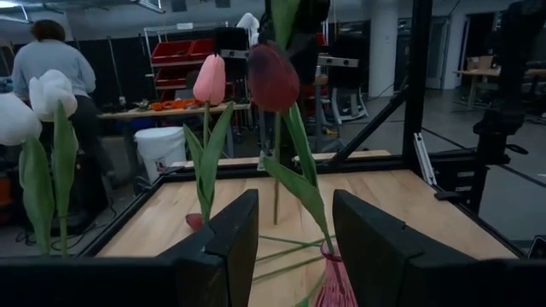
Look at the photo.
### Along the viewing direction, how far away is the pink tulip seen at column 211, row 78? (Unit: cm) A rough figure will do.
25 cm from the camera.

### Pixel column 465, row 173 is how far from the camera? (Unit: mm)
783 mm.

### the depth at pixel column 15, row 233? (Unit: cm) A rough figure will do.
Roughly 217 cm.

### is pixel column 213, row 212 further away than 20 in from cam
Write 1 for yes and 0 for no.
1

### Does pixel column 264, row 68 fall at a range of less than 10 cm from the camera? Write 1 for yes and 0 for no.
0

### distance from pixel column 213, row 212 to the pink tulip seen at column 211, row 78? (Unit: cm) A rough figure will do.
44 cm

